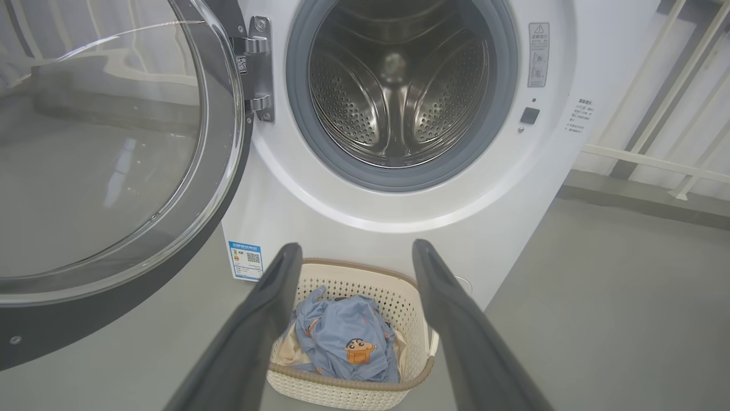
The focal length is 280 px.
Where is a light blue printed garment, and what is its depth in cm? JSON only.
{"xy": [345, 335], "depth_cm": 47.1}
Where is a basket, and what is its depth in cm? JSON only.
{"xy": [348, 278], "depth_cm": 56.5}
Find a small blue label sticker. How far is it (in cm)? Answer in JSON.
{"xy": [247, 261], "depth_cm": 58.6}
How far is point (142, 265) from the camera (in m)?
0.208
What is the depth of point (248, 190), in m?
0.493
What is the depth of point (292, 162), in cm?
47.5
